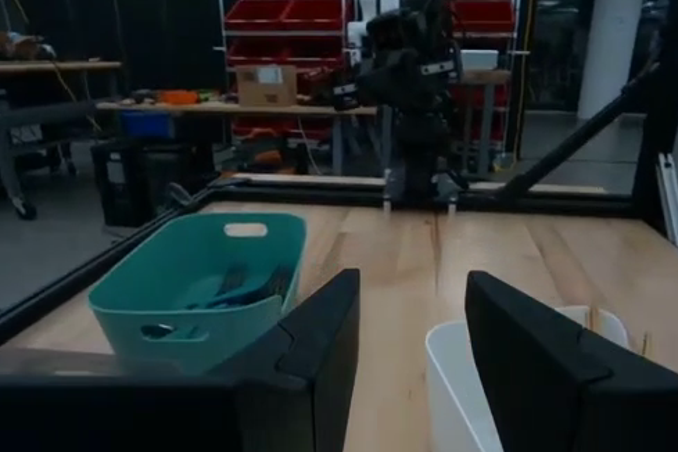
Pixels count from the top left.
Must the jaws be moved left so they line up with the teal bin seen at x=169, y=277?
Yes
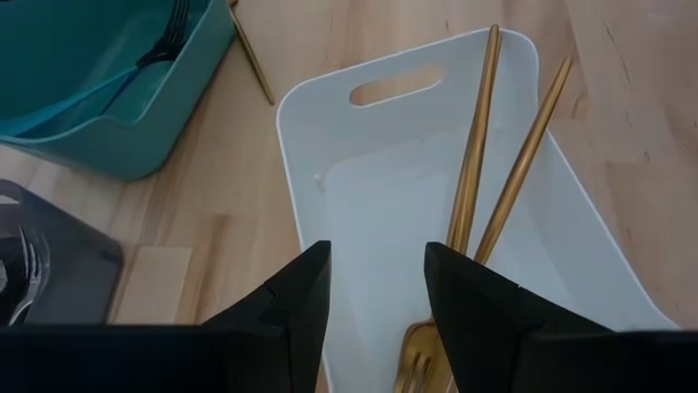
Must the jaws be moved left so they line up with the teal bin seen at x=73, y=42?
Yes
